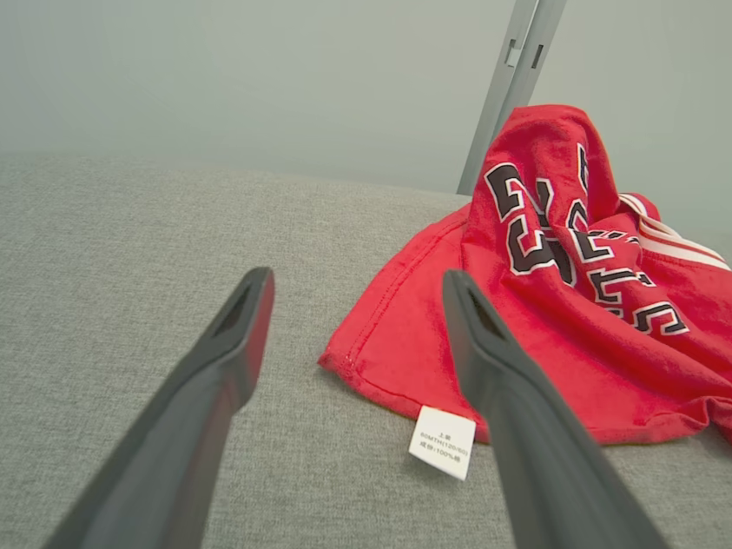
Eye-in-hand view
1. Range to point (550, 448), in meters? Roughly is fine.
0.06
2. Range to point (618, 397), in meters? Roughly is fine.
0.25
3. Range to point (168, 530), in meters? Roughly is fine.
0.06
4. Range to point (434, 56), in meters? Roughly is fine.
0.64
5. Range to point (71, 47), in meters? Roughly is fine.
0.59
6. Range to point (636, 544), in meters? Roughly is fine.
0.05
